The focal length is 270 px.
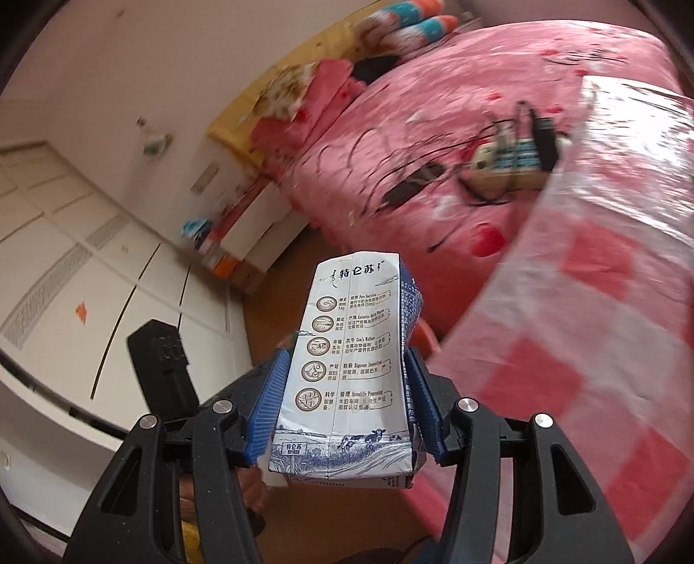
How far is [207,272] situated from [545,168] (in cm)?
214.6

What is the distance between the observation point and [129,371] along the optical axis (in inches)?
29.22

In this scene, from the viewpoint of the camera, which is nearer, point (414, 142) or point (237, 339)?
point (414, 142)

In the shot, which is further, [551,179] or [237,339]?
[237,339]

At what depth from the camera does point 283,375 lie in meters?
0.112

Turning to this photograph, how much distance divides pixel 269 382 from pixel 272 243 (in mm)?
1698

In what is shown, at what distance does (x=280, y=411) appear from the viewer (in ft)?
0.356

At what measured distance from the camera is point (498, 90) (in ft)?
1.572

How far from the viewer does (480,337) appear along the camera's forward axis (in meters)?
0.168

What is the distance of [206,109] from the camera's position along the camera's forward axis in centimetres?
137.8

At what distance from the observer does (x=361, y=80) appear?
1284mm

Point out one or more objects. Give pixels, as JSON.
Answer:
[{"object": "pink checked cloth", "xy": [586, 347]}]

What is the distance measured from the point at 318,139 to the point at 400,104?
0.579 m

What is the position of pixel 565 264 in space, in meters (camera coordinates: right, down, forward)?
(0.155, -0.016, 0.145)

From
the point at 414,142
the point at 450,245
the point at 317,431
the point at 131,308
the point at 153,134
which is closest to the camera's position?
the point at 317,431

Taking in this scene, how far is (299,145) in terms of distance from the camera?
1268mm

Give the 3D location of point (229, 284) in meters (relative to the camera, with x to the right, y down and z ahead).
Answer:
(-0.958, -0.019, 1.984)

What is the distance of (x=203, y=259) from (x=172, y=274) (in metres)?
0.247
